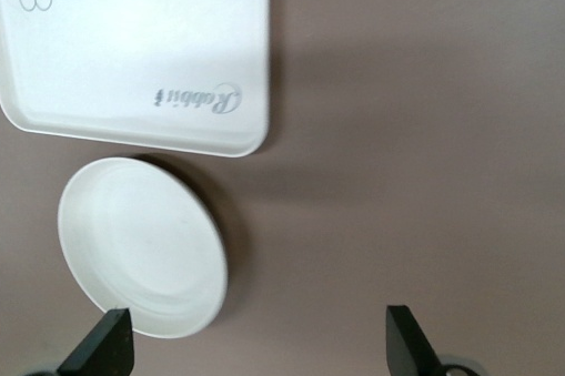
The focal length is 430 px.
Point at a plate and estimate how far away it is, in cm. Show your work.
Location: (142, 244)
Edges: (80, 168), (204, 326)
Size in the image = sqrt((204 - 80)^2 + (326 - 168)^2) = 201 px
Real size ≈ 20.1 cm
Depth = focal length * real size / size in the image = 430 * 20.1 / 201 = 43.0 cm
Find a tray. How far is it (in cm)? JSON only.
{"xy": [130, 19], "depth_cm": 38.5}
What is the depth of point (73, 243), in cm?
46.7
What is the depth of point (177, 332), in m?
0.447
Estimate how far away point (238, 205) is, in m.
0.406
